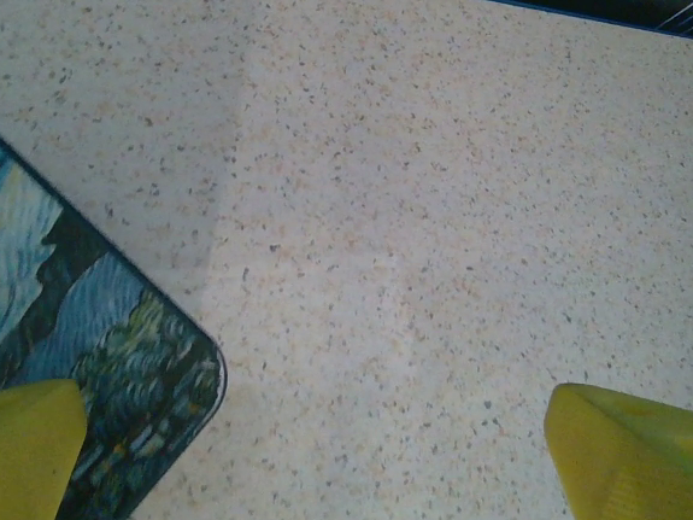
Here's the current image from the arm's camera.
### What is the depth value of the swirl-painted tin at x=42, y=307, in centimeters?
11.3

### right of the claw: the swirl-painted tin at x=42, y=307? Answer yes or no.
No

